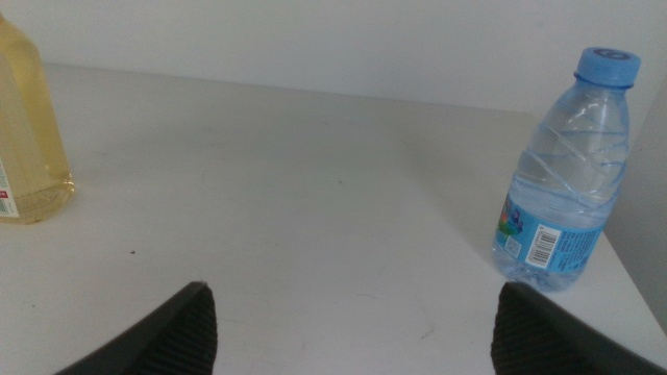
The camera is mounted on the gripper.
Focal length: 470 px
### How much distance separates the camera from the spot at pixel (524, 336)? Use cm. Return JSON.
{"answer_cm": 10.2}

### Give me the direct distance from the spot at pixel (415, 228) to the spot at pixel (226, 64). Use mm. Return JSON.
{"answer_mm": 360}

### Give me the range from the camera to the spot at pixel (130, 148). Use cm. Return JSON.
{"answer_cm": 45.9}

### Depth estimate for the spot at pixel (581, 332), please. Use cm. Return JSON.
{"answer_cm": 8.9}

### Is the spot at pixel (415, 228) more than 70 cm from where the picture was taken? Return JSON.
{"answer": false}

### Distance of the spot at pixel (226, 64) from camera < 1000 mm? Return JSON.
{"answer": true}

